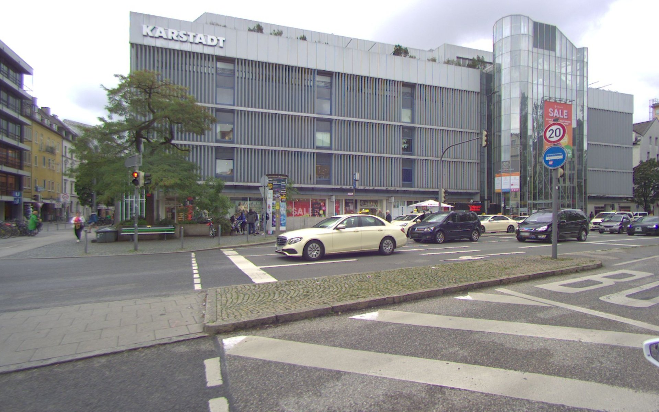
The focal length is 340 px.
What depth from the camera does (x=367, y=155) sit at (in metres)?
41.7

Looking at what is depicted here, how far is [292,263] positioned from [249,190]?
29.7 meters

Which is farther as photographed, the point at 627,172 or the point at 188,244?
the point at 627,172

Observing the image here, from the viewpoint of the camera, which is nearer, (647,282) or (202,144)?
(647,282)

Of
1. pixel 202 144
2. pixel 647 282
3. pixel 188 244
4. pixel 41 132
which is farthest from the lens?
pixel 41 132

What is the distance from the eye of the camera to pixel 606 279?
722cm

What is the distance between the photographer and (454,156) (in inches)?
1801

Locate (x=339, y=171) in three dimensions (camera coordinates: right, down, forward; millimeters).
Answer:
(946, -4344, 41237)

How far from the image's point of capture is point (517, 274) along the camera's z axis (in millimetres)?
7029

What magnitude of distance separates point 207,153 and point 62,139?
4827 centimetres

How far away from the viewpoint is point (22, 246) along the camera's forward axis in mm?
15217

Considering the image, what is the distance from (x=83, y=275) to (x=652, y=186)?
94063mm

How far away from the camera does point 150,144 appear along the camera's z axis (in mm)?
20054

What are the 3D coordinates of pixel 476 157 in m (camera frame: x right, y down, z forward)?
(20.09, -6.85, 46.86)

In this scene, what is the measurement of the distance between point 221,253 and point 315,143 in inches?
1163

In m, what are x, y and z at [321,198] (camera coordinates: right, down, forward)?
(-1.48, -1.45, 49.30)

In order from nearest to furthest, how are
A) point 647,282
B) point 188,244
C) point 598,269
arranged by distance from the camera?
point 647,282 < point 598,269 < point 188,244

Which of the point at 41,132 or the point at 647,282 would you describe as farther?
the point at 41,132

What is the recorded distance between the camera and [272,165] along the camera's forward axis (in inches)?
1495

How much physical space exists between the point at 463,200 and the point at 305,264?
44.5 m

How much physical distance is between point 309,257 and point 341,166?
3075cm

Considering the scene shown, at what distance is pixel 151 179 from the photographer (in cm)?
1653

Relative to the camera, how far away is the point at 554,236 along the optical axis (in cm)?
1747
